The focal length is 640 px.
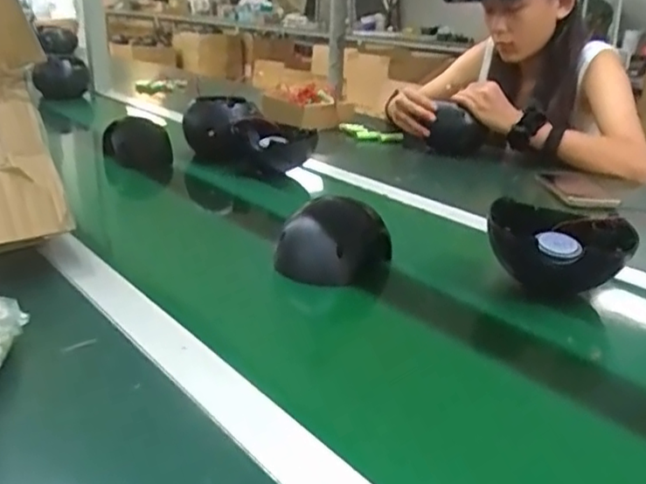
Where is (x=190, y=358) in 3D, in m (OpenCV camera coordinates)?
(-0.097, 0.085, 0.469)

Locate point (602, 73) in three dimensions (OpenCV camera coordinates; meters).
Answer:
(0.516, -0.311, 1.177)

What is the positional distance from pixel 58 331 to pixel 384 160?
828 mm

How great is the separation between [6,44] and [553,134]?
2.931 feet

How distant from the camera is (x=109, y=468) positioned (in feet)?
1.193

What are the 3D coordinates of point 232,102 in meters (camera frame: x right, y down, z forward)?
(-0.146, -0.224, 1.029)

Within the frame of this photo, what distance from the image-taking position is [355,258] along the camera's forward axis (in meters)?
0.615

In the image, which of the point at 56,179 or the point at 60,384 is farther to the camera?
the point at 56,179

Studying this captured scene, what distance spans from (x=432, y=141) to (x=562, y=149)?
238mm

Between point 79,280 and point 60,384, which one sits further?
point 79,280

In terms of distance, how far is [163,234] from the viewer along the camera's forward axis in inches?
40.54

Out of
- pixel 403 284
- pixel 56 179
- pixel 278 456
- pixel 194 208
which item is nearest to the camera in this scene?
pixel 278 456

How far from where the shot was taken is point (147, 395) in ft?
1.387

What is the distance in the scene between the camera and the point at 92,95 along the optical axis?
1664mm

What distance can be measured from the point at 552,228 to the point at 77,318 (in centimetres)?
43.4

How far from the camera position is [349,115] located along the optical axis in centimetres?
134.7

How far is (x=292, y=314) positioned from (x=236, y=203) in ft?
1.161

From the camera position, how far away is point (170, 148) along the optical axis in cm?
108.6

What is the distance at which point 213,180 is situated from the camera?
0.975 metres

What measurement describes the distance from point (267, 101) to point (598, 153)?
26.01 inches

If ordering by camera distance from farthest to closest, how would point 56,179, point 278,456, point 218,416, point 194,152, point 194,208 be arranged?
point 194,152 → point 194,208 → point 56,179 → point 218,416 → point 278,456

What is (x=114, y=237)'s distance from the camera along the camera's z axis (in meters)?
1.103

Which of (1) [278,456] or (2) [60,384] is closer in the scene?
(1) [278,456]
